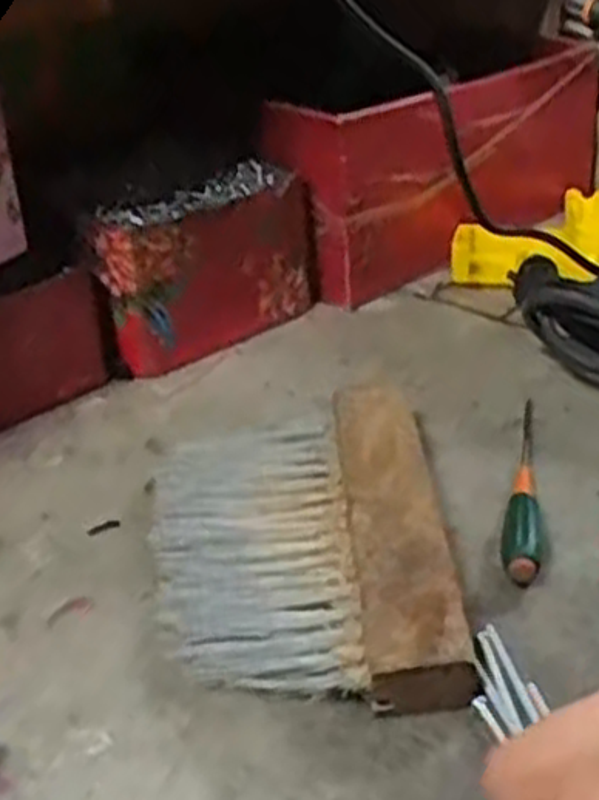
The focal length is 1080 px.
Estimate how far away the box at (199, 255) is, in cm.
61.2
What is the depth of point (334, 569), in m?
0.430
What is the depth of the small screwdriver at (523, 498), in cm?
49.1
